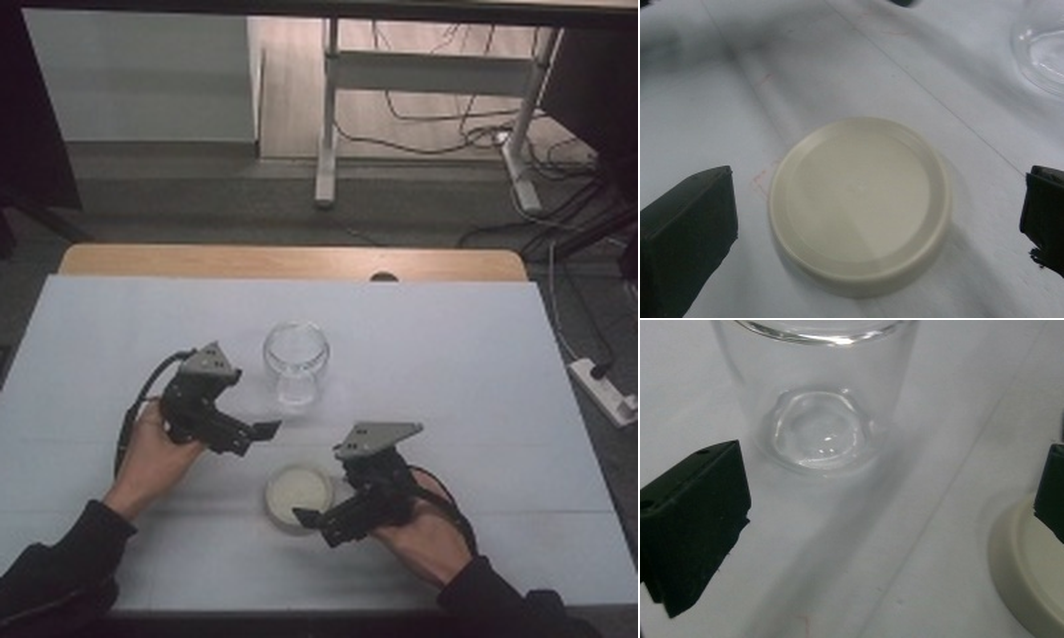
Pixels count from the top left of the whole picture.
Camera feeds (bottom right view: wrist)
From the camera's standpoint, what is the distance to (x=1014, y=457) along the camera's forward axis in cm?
19.0

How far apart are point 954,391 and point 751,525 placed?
0.570ft

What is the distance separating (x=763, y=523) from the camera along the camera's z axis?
15.4 centimetres

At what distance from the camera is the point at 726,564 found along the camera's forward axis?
142 mm

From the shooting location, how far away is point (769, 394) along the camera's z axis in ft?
0.661

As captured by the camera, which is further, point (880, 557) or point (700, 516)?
point (880, 557)

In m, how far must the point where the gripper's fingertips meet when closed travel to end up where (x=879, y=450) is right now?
0.078

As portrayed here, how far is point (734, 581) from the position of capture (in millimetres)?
138

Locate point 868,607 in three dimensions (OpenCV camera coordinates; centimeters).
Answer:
(0.8, 6.1, 13.4)

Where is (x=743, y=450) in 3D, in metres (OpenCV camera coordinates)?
(-0.064, -0.017, 0.176)

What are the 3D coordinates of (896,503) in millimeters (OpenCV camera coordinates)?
(26, 14, 165)

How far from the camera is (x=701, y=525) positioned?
0.230ft

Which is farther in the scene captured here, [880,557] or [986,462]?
[986,462]

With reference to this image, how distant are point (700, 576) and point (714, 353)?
200mm

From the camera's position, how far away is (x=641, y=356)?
0.212m

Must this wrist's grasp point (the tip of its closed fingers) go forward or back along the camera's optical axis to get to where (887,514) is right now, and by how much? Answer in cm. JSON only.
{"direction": "forward", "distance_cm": 5.4}

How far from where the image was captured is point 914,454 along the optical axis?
184 mm

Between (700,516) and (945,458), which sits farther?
(945,458)

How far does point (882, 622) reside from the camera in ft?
0.432

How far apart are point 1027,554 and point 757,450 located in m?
0.158

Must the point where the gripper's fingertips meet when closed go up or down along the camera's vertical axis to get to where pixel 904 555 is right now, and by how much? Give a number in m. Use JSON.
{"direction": "down", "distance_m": 0.044}

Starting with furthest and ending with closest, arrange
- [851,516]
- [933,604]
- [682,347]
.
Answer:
[682,347] > [851,516] > [933,604]

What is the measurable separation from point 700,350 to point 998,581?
0.251 m

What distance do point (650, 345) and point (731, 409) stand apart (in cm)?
8.8

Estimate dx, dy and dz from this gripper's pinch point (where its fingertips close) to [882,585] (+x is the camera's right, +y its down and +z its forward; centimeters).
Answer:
(0.1, 5.7, 3.3)

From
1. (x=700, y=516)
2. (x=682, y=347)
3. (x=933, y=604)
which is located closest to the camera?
(x=700, y=516)

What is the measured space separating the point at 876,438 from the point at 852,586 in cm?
9.4
